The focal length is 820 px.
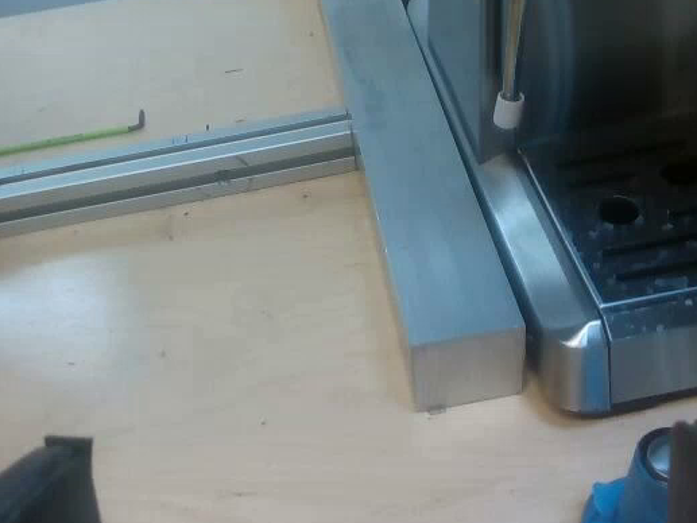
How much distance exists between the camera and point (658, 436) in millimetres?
283

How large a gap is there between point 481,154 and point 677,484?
0.319m

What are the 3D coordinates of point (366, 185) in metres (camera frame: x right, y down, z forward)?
(0.009, -0.041, 0.440)

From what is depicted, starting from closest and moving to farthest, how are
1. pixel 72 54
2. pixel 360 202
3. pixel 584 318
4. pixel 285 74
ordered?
pixel 584 318
pixel 360 202
pixel 285 74
pixel 72 54

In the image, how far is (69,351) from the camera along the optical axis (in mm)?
433

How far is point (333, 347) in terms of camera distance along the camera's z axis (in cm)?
41.5

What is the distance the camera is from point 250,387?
0.403 metres

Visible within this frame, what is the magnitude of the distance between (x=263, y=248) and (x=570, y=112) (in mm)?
183

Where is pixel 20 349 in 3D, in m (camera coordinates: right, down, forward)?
(-0.175, 0.047, 0.438)

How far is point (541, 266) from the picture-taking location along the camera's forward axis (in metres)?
0.365

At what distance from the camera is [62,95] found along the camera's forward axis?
608 millimetres

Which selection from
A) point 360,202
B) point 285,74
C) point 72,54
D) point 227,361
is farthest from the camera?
point 72,54

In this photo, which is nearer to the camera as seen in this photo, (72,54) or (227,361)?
(227,361)

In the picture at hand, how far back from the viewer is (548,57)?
15.10 inches

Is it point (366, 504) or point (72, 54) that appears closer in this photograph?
point (366, 504)

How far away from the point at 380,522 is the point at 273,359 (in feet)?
0.351

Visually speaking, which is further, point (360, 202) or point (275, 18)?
point (275, 18)

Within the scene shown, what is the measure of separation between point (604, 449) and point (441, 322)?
0.300 feet

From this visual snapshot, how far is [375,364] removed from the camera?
404 mm

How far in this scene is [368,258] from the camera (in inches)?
18.01

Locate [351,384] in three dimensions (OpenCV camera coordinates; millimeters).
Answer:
(1, 60, 397)

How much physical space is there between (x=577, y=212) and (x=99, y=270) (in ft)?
0.880

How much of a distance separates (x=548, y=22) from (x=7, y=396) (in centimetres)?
31.8
